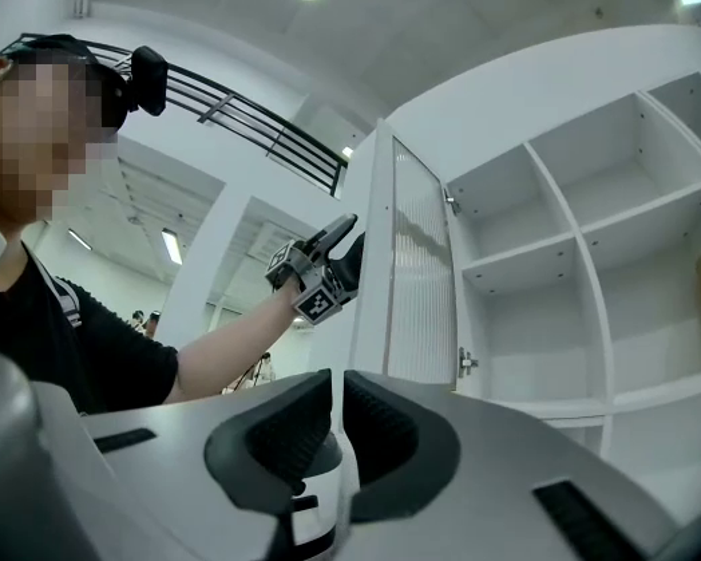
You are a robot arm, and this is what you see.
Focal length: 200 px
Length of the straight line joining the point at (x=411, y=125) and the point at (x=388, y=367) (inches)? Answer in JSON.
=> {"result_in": 76.6}
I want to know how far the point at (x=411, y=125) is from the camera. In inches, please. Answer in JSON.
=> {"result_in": 57.2}
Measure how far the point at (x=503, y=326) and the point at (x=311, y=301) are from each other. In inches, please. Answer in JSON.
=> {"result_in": 23.9}
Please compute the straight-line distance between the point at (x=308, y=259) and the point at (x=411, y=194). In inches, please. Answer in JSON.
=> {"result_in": 11.2}
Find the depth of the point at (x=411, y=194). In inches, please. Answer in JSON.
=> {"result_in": 16.8}
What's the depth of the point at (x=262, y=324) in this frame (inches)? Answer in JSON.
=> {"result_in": 12.5}
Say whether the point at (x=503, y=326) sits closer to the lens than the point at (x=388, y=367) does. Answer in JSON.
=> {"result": false}
